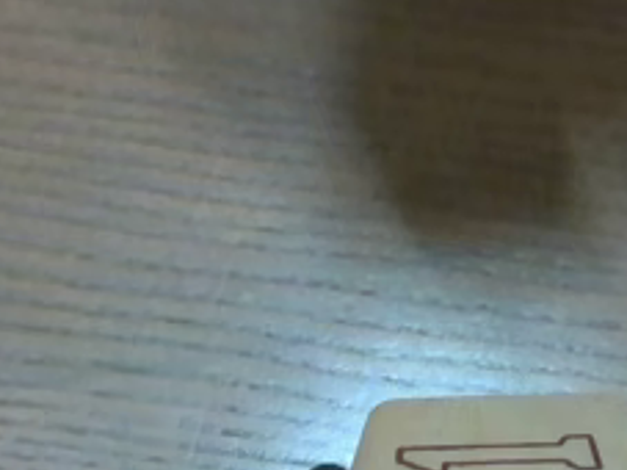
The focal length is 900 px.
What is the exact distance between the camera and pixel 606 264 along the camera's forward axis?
0.141 meters

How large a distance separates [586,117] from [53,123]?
0.084 m

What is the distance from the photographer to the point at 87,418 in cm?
15.9

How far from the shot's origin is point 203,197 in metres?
0.149

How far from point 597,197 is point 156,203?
0.232ft

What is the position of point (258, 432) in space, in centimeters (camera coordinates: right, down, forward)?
(-0.8, 3.3, 15.5)

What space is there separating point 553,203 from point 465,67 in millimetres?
26

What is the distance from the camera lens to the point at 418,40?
0.139m

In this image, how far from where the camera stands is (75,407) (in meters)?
0.159

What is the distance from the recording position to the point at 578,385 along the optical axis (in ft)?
0.478

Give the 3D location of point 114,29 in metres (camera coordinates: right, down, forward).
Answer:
(-0.030, -0.032, 0.146)

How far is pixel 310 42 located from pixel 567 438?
0.080 m

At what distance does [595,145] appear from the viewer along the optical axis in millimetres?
138

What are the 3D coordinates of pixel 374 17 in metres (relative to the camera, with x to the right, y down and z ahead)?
(0.010, -0.034, 0.140)

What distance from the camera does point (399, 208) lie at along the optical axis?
14.5 cm

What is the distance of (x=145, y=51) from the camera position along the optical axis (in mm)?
146

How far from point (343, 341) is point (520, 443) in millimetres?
67

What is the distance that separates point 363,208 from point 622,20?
2.00 inches
